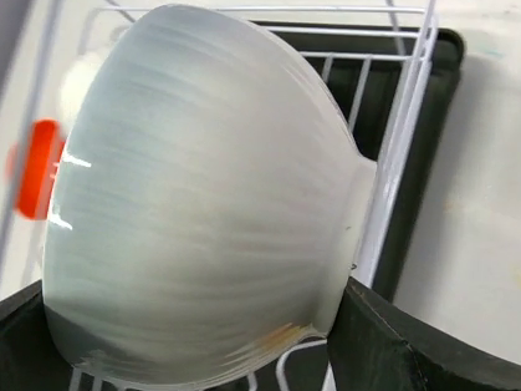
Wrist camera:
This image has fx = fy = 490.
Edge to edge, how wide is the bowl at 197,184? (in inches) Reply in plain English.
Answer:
The true width of the bowl at 197,184 is 2.9 inches.
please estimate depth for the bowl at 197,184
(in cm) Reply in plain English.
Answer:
The bowl at 197,184 sits 10.4 centimeters from the camera.
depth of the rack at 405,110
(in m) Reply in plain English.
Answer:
The depth of the rack at 405,110 is 0.280 meters.
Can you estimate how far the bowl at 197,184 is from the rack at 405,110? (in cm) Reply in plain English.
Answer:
A string stretched from the rack at 405,110 to the bowl at 197,184 would measure 21.6 centimeters.
